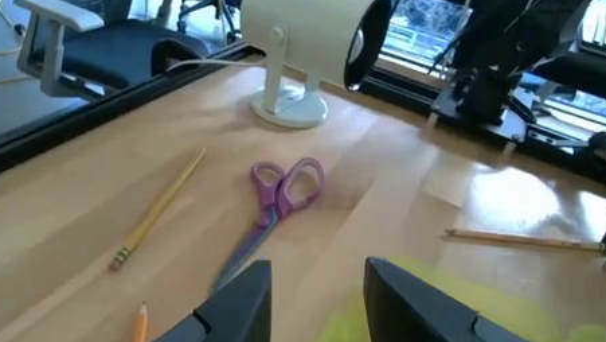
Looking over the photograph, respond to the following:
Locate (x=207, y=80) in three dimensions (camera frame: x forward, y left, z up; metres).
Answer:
(0.631, 0.139, 0.131)

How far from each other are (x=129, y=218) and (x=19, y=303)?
113 mm

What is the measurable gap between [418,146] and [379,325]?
52.5cm

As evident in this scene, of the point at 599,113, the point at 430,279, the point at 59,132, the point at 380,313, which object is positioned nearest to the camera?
the point at 380,313

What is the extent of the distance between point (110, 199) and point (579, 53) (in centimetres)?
90.1

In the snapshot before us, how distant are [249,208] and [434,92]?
1.394 ft

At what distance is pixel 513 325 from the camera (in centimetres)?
34.1

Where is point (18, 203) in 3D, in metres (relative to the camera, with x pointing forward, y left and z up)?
(0.355, 0.248, -0.028)

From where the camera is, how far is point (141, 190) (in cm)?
40.6

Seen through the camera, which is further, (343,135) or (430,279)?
(343,135)

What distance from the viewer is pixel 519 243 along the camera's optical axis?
464mm

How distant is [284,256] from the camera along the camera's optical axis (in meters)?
0.375

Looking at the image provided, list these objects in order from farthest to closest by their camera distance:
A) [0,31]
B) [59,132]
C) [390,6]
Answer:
[0,31] → [390,6] → [59,132]

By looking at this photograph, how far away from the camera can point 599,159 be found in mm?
597

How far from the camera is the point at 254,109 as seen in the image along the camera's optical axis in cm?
57.2

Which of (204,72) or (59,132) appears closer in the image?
(59,132)

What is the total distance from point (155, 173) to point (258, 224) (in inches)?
4.90

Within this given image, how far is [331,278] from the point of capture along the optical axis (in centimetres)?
36.6

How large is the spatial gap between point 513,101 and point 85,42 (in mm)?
1511

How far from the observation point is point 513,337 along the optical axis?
6.7cm

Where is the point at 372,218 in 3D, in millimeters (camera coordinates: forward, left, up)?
(447, -70, -49)

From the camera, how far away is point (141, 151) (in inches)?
18.03

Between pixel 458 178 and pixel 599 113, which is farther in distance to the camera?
pixel 599 113
